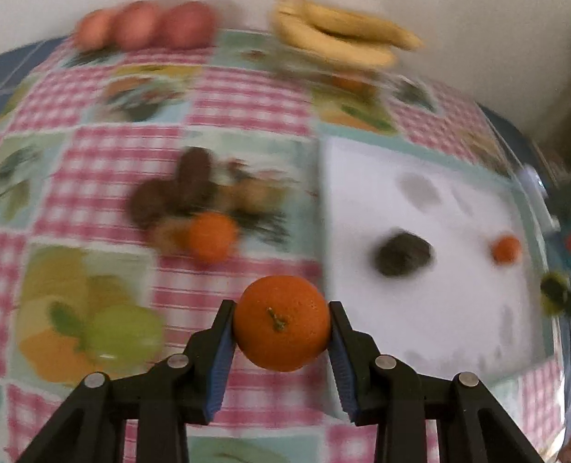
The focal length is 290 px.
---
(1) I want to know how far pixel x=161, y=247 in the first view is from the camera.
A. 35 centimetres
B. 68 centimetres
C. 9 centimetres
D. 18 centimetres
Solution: D
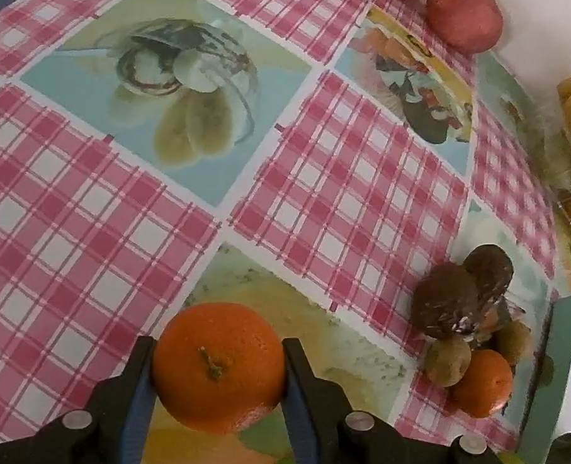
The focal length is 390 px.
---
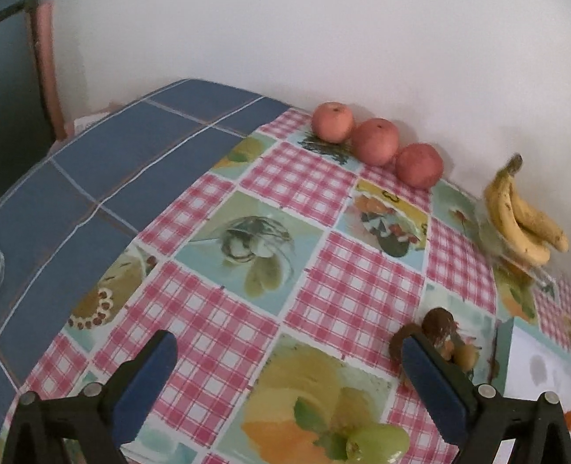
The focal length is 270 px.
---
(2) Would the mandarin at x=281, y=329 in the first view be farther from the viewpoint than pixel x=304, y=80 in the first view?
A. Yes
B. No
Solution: B
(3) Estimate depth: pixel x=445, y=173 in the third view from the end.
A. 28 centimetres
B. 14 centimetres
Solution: A
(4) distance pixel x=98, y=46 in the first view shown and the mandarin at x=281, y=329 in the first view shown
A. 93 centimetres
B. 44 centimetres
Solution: B
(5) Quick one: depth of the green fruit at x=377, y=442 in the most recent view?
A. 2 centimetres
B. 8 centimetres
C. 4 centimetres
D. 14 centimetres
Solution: D
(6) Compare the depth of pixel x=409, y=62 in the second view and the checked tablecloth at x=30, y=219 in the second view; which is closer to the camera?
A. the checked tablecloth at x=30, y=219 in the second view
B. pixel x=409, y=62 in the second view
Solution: A
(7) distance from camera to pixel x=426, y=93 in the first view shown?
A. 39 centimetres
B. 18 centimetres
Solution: A
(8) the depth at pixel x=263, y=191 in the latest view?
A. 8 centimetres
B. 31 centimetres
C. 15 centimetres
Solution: B
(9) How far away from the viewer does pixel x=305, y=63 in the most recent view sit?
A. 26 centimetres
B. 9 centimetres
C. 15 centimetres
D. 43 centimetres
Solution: D
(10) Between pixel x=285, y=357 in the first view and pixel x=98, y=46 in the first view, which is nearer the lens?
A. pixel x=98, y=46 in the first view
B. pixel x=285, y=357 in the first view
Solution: B
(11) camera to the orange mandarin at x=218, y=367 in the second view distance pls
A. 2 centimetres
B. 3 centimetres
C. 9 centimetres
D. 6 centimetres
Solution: C
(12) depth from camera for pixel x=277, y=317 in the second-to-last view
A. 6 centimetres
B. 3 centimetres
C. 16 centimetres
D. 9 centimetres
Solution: C
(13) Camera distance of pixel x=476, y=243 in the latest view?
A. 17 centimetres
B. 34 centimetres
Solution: B
